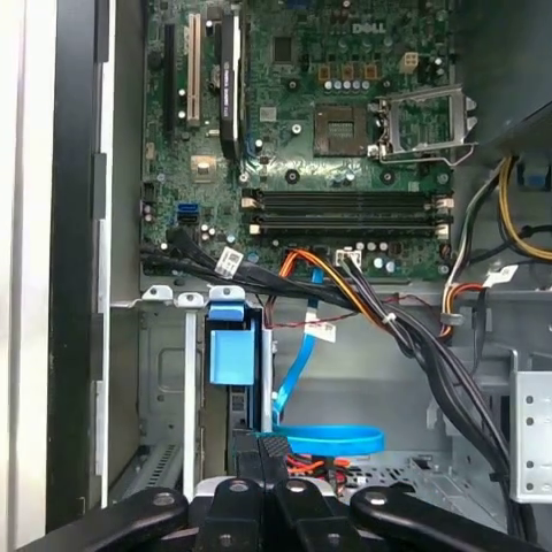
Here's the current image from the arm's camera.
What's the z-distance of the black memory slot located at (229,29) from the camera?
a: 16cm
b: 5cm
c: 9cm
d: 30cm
d
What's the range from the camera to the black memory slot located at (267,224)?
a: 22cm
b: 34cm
b
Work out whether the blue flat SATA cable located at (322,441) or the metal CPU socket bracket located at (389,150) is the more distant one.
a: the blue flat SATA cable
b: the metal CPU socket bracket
b
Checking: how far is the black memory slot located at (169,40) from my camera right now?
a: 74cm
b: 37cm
b
